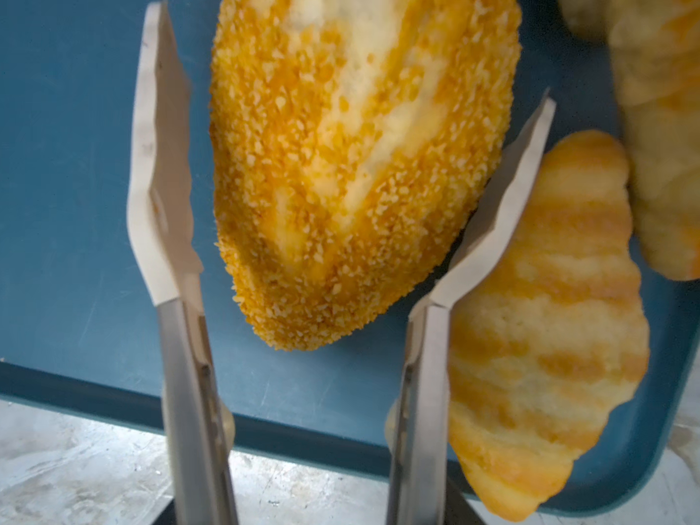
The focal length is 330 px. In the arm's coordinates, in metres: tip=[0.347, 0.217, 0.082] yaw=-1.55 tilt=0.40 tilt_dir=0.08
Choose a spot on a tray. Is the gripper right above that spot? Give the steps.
Tray: pixel (1, 303)
Going straight down, the gripper lands at: (318, 400)
Error right in the picture: about -0.142 m
Error up in the picture: about 0.043 m
Picture right, in the arm's axes = (cos(yaw), sin(yaw)) = (cos(-1.55), sin(-1.55)) = (0.021, -1.000)
Picture up, in the arm's axes = (-sin(yaw), cos(yaw)) = (1.000, 0.021)
Move = error right * picture right + error up * picture up = -0.142 * (0.021, -1.000) + 0.043 * (1.000, 0.021) = (0.040, 0.143) m
New position = tip + move = (0.347, 0.217) + (0.040, 0.143) = (0.387, 0.360) m
Distance to move = sqrt(0.040^2 + 0.143^2) = 0.148 m
Lined up (within 0.02 m)? 0.148 >= 0.02, so no
